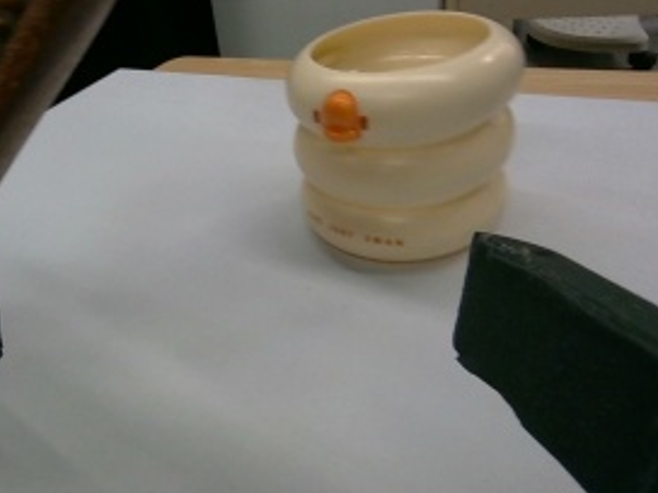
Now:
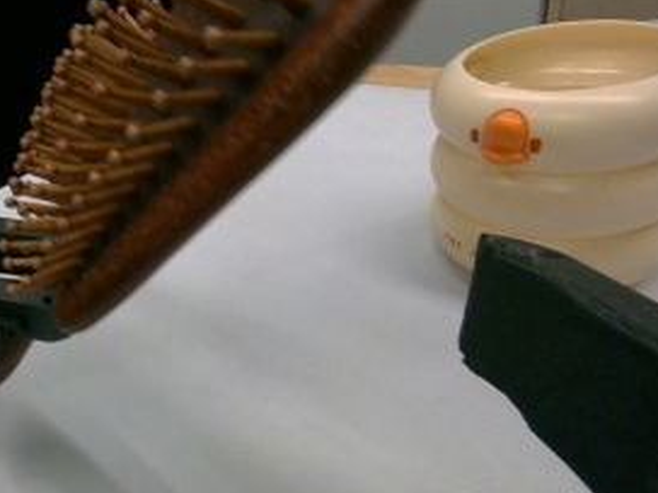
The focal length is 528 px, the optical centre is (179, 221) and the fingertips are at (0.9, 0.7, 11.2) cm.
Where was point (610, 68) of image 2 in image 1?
[438, 54]
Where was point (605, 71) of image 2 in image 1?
[435, 56]
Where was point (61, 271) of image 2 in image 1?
out of view
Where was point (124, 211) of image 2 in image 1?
out of view
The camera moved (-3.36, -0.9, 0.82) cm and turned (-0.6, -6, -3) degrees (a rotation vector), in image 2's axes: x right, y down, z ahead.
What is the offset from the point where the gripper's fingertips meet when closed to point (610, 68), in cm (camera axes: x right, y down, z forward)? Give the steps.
Same point in image 1: (438, 54)
Lens distortion: small
With the camera's turn undone = (438, 54) rotated by (0.6, 6, 3) degrees = (521, 54)
Disparity in x = 521 − 610 = -89 px
Pixels from centre = 521 − 179 = 342 px
Depth = (focal length × move right − pixels from centre × move ahead) ÷ disparity = (528 × (-3.36) − 342 × 0.82) ÷ (-89) = (-1774.08 − 280.44) ÷ (-89) = -2054.52 ÷ (-89) = 23.1 cm
Right of the camera ≈ 19.1 cm
Down from the camera ≈ -6.8 cm
From the fingertips = (right, down, depth) − fingertips = (19.1, -6.8, 23.1) − (0.9, 0.7, 11.2) = (18.2, -7.5, 11.9) cm
Between the fingers? no
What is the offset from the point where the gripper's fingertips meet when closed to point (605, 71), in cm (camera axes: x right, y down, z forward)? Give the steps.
Same point in image 1: (435, 56)
Lens distortion: small
With the camera's turn undone = (435, 56) rotated by (0.6, 6, 3) degrees = (517, 56)
Disparity in x = 517 − 605 = -88 px
Pixels from centre = 517 − 179 = 338 px
Depth = (focal length × move right − pixels from centre × move ahead) ÷ disparity = (528 × (-3.36) − 338 × 0.82) ÷ (-88) = (-1774.08 − 277.16) ÷ (-88) = -2051.24 ÷ (-88) = 23.3 cm
Right of the camera ≈ 19.0 cm
Down from the camera ≈ -6.7 cm
From the fingertips = (right, down, depth) − fingertips = (19.0, -6.7, 23.3) − (0.9, 0.7, 11.2) = (18.1, -7.4, 12.1) cm
Between the fingers? no
